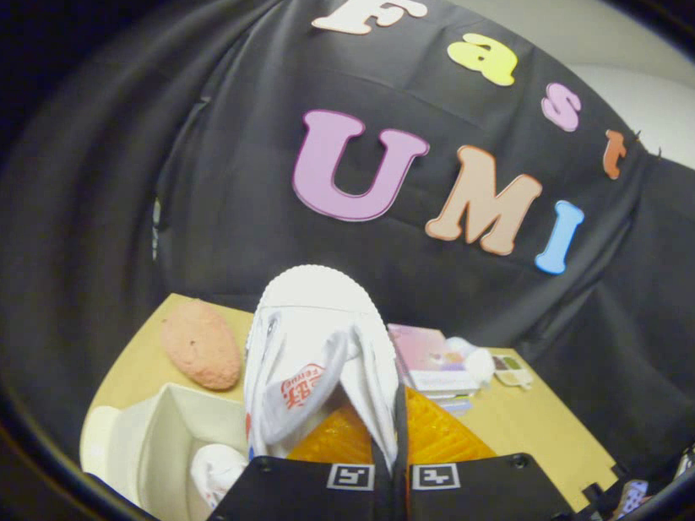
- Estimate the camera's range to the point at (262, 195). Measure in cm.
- 67cm
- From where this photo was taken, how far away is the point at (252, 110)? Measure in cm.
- 58cm
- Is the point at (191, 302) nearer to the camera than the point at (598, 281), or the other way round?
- The point at (191, 302)
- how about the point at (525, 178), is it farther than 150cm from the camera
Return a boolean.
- False
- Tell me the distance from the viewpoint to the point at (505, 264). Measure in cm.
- 81cm
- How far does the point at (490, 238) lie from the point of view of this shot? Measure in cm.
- 78cm
